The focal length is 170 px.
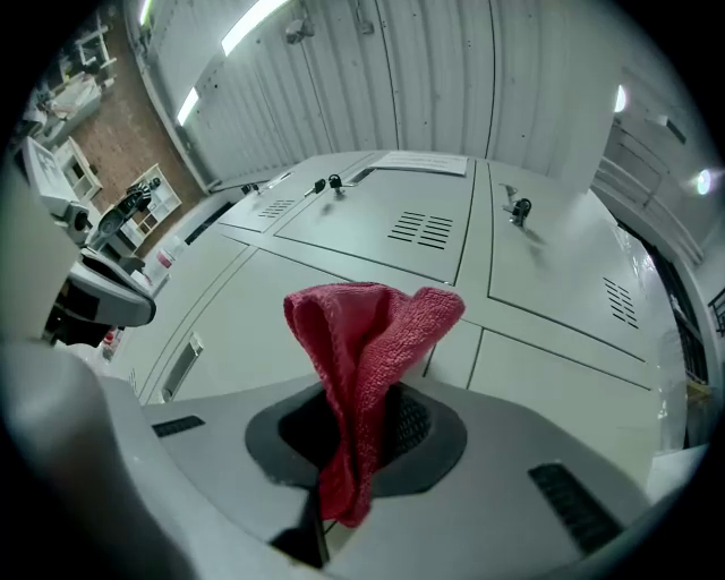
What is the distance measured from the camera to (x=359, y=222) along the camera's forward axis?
8.68 inches

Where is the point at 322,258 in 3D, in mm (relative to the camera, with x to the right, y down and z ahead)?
(-46, -31, 190)

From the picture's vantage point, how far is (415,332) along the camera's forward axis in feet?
0.26

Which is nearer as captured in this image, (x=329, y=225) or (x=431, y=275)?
(x=431, y=275)

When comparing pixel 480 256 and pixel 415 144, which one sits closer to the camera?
pixel 480 256

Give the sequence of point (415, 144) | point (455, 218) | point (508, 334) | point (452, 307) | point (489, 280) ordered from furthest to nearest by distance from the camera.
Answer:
point (415, 144) → point (455, 218) → point (489, 280) → point (508, 334) → point (452, 307)

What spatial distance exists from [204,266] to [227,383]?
0.24 metres

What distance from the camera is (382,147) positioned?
1.29m

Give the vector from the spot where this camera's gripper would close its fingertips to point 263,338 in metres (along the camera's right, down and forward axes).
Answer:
(-0.085, -0.004, 0.036)

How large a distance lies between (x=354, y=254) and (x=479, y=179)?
295 millimetres

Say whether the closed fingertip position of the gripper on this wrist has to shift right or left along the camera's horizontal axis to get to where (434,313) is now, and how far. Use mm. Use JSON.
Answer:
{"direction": "right", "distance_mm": 43}

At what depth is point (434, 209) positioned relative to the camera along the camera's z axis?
214 mm

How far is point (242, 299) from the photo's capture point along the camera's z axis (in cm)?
17.7

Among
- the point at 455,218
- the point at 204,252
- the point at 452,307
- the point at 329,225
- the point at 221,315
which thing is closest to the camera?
the point at 452,307

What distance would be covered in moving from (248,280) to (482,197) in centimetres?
35.7

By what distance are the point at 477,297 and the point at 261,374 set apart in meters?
0.20

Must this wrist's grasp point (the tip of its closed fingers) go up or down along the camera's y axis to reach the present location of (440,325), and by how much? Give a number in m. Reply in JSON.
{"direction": "up", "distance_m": 0.033}

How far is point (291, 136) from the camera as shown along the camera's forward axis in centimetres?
154.8

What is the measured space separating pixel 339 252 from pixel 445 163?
1.106 feet

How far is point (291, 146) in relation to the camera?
1674 millimetres

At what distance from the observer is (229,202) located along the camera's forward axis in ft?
9.90

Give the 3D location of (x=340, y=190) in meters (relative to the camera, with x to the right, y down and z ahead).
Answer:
(-0.041, -0.177, 0.294)

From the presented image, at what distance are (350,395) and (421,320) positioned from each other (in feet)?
0.16

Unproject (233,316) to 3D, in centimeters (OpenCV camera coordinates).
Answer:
(-14.4, 3.5, 16.4)

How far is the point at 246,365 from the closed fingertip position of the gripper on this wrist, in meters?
0.10

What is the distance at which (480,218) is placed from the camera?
189 mm

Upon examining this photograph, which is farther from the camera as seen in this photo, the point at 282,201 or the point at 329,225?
the point at 282,201
